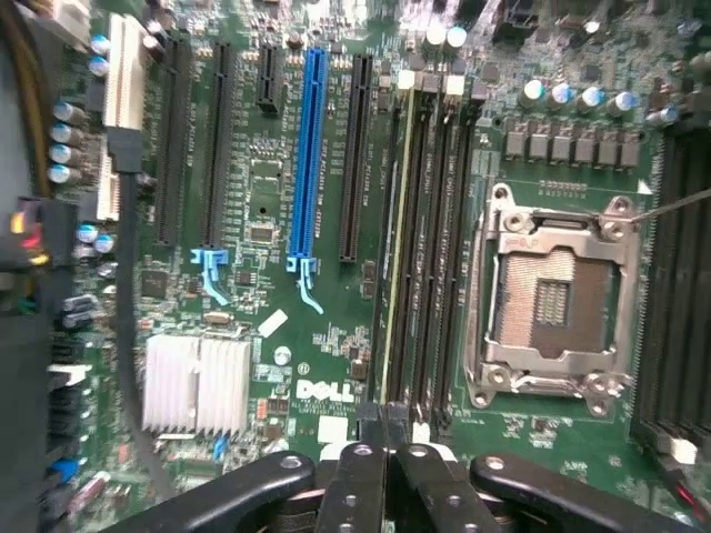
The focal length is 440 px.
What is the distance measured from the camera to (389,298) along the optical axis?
196mm

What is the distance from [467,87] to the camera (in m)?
0.20

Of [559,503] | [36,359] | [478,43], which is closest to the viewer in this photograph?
[559,503]

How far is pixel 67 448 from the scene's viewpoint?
7.78 inches

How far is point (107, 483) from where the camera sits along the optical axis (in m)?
0.20

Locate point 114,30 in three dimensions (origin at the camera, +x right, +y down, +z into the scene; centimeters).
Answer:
(-10.0, -10.1, 18.0)

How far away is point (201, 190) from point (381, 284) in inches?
3.61

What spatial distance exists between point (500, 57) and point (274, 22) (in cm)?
10.3

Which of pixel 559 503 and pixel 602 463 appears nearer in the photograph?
pixel 559 503

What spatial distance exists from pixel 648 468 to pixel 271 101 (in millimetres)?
243

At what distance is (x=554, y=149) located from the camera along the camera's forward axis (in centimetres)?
19.2

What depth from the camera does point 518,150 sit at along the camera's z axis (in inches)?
7.56

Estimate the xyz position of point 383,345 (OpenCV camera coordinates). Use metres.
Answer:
(0.013, 0.034, 0.200)

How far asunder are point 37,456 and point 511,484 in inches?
7.20

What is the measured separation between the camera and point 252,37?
0.20 meters

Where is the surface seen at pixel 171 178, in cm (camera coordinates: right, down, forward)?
(-8.1, -4.2, 19.3)

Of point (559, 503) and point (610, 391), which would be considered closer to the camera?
point (559, 503)

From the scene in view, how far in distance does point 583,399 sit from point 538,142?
0.395 ft

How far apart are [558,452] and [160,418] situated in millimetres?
184

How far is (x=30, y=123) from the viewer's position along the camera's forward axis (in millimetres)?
185

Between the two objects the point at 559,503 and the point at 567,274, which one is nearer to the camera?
the point at 559,503

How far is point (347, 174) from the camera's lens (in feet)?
0.63

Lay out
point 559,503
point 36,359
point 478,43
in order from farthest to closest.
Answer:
point 478,43, point 36,359, point 559,503
